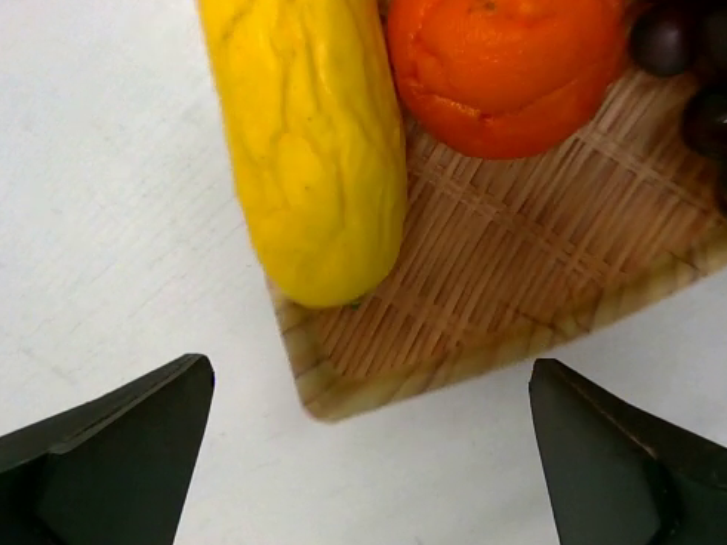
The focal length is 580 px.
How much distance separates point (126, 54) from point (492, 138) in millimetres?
141

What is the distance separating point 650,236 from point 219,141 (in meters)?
0.157

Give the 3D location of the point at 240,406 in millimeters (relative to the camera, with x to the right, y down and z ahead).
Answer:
(-57, 63, 271)

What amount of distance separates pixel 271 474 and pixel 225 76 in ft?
0.684

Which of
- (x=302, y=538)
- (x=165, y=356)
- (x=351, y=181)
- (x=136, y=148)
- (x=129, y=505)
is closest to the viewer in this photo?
(x=129, y=505)

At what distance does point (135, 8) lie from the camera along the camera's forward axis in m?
0.210

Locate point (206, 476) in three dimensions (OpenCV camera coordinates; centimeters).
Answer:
(-7.9, 10.3, 29.2)

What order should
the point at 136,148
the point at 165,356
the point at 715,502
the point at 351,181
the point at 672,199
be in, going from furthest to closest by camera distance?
the point at 165,356 → the point at 136,148 → the point at 672,199 → the point at 351,181 → the point at 715,502

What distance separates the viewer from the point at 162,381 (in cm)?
12.5

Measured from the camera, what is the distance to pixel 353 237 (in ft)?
0.479

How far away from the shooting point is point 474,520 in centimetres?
27.6

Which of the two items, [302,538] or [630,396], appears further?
[302,538]

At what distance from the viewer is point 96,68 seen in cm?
22.0

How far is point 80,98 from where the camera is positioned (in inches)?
8.88

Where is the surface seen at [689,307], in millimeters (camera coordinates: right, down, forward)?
(126, 13, 219)

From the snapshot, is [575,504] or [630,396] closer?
[575,504]

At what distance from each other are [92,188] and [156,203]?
2.7 cm

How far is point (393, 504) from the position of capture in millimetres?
280

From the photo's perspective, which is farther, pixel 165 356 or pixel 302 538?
pixel 302 538

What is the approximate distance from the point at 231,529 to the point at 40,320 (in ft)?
0.466

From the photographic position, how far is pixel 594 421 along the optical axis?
0.099 meters

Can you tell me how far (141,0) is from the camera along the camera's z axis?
209mm

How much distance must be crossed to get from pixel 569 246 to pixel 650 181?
0.108 ft
